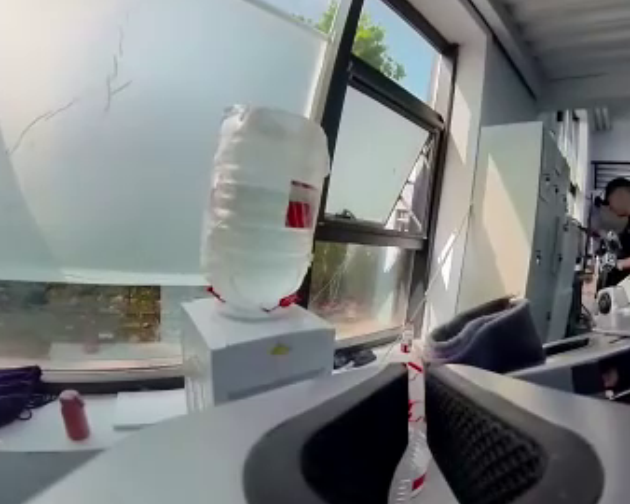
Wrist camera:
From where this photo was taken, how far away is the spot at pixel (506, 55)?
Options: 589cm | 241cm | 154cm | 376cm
154cm
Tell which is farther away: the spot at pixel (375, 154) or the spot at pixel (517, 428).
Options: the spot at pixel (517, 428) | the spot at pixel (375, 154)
the spot at pixel (375, 154)
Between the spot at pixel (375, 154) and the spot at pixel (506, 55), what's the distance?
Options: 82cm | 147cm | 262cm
147cm
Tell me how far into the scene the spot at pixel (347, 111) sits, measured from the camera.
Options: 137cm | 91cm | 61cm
137cm
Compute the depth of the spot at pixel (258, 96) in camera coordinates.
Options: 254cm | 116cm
116cm
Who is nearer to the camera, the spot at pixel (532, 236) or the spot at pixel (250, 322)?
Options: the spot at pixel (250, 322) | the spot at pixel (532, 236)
the spot at pixel (250, 322)
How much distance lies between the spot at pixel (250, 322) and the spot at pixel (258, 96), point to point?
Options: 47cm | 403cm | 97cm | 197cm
97cm
